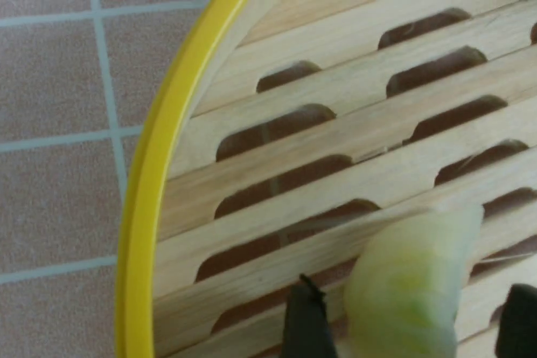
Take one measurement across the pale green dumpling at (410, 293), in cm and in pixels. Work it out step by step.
Actual size ≈ 2.8 cm
Edge pixels: (346, 285), (458, 300)
Size in the image = √((458 - 346)² + (300 - 285)²) = 113 px
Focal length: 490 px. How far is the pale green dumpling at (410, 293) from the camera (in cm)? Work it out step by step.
Distance = focal length × actual size / size in the image = 490 × 2.8 / 113 = 12.1 cm
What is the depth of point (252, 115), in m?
0.126
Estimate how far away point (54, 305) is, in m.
0.148
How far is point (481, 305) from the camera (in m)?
0.130
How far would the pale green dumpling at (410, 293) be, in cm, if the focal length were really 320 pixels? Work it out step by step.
Distance = focal length × actual size / size in the image = 320 × 2.8 / 113 = 7.9 cm
